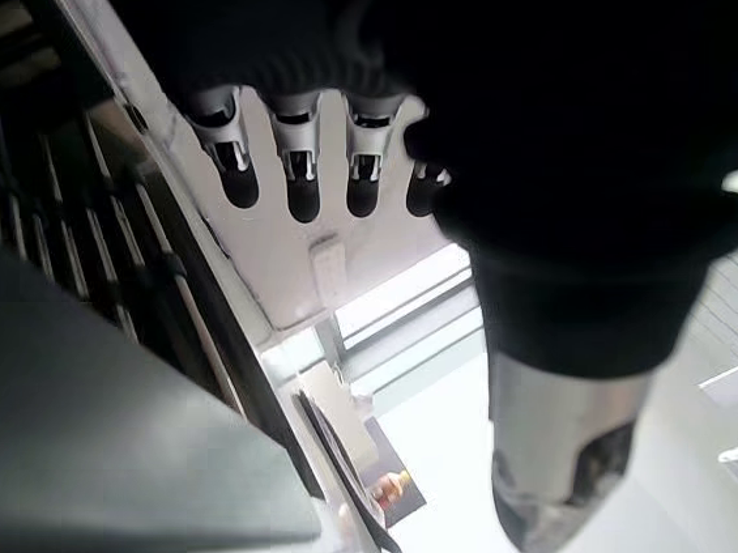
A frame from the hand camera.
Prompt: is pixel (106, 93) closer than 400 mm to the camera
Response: yes

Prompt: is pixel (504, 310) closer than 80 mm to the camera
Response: yes

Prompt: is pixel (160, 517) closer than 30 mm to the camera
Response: no

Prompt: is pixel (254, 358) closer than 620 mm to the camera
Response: yes

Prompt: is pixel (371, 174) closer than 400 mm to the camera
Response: yes

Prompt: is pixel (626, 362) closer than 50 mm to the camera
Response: no

